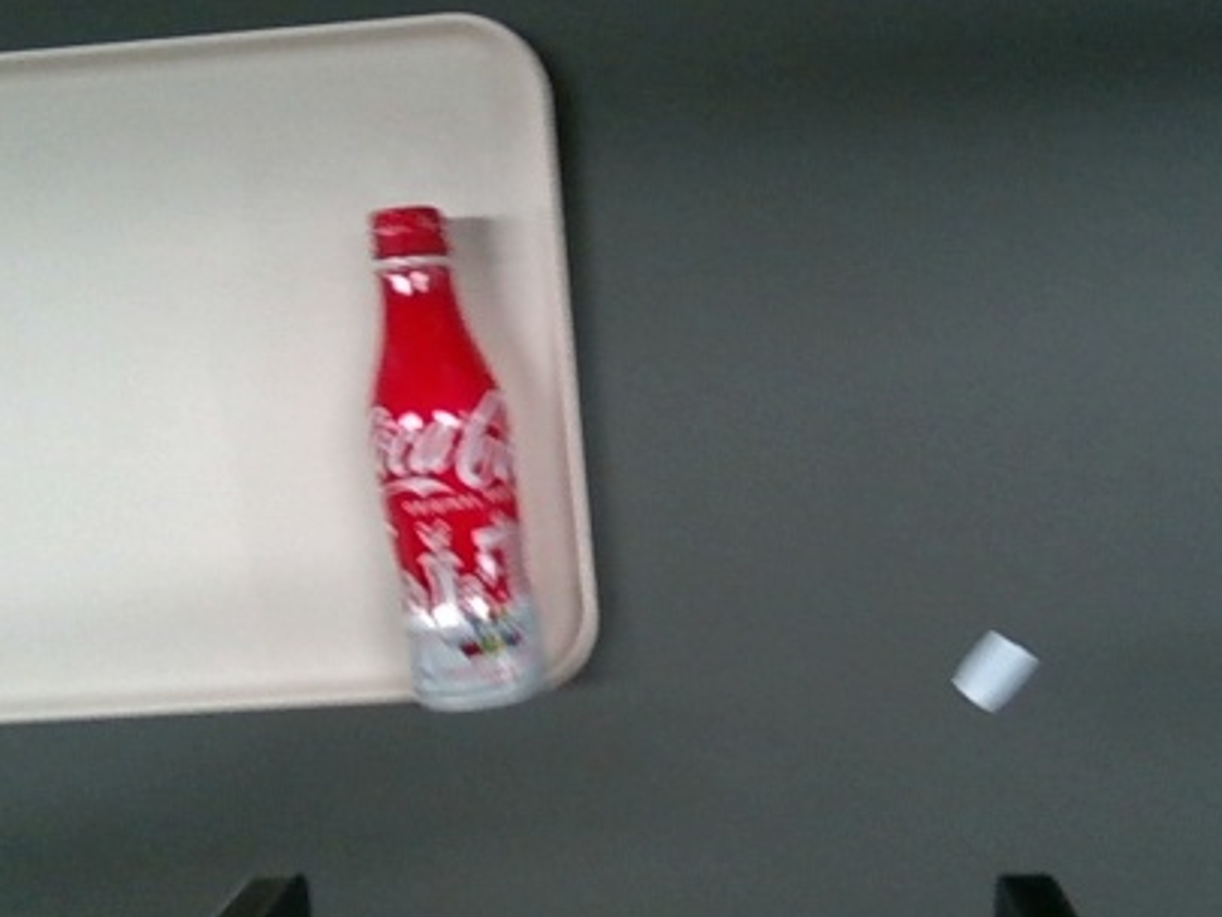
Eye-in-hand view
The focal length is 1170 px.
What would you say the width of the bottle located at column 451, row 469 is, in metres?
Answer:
About 0.049 m.
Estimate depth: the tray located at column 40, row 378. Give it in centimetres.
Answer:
46.9 cm.
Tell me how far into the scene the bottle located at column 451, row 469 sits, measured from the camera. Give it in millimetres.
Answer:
Around 431 mm.
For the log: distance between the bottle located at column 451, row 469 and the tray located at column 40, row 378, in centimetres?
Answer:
Roughly 18.4 cm in a straight line.
